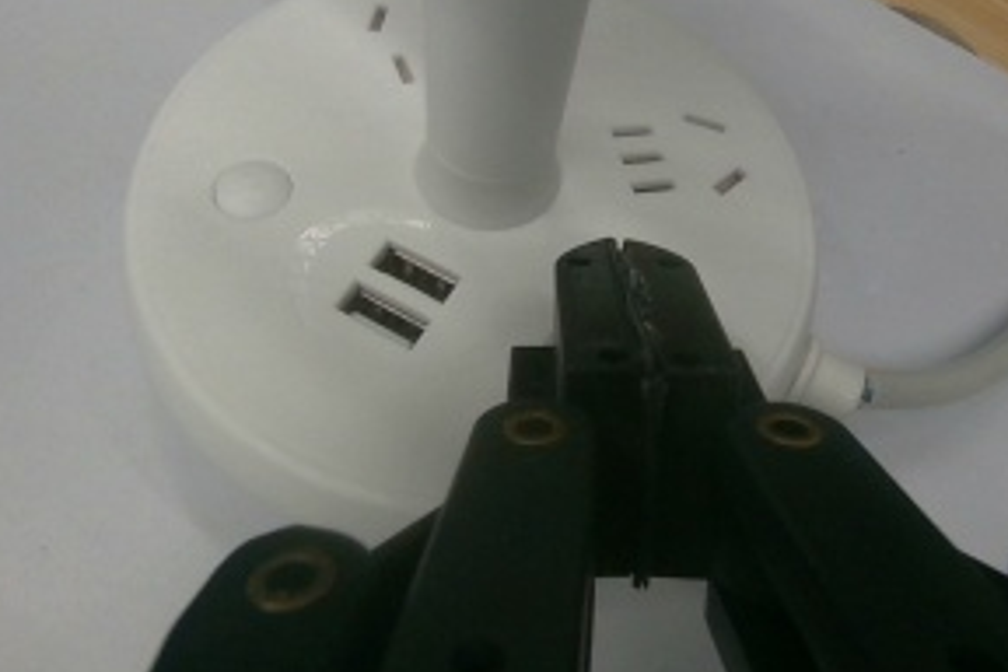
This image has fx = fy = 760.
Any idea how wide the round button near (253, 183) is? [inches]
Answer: Best guess: 0.5 in.
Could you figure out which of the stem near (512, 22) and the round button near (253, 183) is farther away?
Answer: The round button.
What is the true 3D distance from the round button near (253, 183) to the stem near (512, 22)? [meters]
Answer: About 0.055 m.
